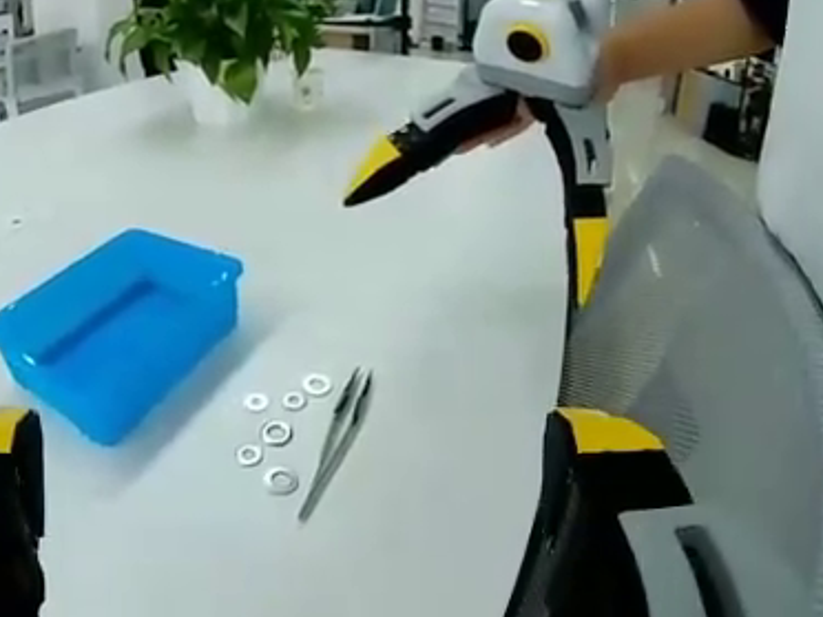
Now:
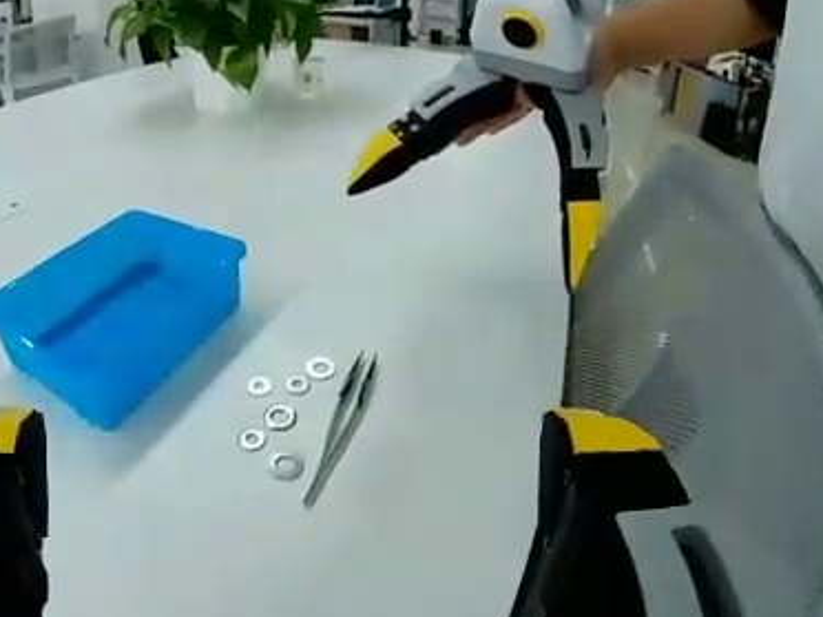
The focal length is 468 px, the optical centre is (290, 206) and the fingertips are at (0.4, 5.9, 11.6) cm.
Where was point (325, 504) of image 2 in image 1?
[320, 518]
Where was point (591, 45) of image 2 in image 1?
[596, 59]
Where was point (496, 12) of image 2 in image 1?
[501, 25]
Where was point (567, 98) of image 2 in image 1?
[571, 112]
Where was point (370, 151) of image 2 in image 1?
[368, 162]
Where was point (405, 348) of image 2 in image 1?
[403, 364]
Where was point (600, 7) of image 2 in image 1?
[605, 20]
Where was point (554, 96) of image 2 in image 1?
[557, 110]
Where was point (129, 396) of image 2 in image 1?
[128, 414]
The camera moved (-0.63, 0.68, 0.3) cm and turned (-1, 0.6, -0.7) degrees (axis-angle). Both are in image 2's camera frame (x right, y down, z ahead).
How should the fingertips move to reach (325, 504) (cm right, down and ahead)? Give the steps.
In image 1: (320, 518)
Lens distortion: large, but it mostly cancels out here
Corrected for the turn = (320, 518) rotated by (1, -0.6, 0.7) degrees = (311, 506)
Shift in x = 311 − 325 = -14 px
Pixels from centre = 311 − 290 = 21 px
Depth = (focal length × move right − pixels from centre × move ahead) / shift = (468 × (-0.63) − 21 × 0.3) / (-14) = (-294.84 − 6.3) / (-14) = -301.14 / (-14) = 21.5 cm
Right of the camera ≈ 1.8 cm
Down from the camera ≈ 16.1 cm
Offset = (right, down, depth) − fingertips = (1.8, 16.1, 21.5) − (0.4, 5.9, 11.6) = (1.4, 10.2, 9.9) cm
Is that point where the fingertips would close? no
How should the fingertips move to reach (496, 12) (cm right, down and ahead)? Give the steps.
In image 1: (501, 25)
Lens distortion: too large to triangulate
Depth by eye ≈ 23.7 cm
Right of the camera ≈ 12.0 cm
Down from the camera ≈ -11.3 cm
Offset = (right, down, depth) − fingertips = (12.0, -11.3, 23.7) − (0.4, 5.9, 11.6) = (11.6, -17.2, 12.1) cm
Is that point where the fingertips would close? no
